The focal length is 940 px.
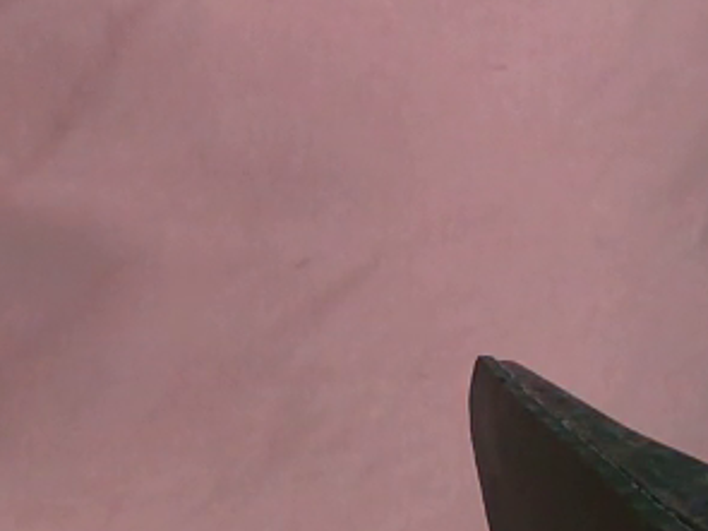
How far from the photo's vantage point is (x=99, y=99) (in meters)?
0.23

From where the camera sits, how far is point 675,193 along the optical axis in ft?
1.02

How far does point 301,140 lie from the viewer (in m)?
0.25

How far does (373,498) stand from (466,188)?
98 mm

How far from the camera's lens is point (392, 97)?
0.26 m

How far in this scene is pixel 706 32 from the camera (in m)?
0.30

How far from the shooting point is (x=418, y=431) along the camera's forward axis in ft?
0.95

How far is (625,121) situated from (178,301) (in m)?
0.15

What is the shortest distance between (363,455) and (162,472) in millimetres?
62

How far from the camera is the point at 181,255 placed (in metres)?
0.24

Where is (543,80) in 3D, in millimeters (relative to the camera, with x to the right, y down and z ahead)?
(54, -53, 280)

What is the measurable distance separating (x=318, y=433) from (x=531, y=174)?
0.10 meters

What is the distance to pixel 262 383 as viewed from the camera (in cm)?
26.4

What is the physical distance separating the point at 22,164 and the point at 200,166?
4.5 cm

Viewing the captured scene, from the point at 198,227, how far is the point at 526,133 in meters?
0.10

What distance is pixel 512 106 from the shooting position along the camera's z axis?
277 millimetres

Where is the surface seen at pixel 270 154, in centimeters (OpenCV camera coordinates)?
(-2.3, -2.9, 24.9)

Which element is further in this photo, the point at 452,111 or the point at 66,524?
the point at 452,111

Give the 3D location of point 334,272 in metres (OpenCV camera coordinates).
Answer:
(-0.006, 0.002, 0.265)

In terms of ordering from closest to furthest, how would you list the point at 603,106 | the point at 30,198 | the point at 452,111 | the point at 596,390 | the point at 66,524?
1. the point at 30,198
2. the point at 66,524
3. the point at 452,111
4. the point at 603,106
5. the point at 596,390

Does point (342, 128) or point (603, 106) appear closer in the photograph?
point (342, 128)

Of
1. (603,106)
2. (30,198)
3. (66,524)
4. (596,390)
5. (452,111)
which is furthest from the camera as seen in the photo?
(596,390)

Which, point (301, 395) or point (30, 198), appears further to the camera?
point (301, 395)
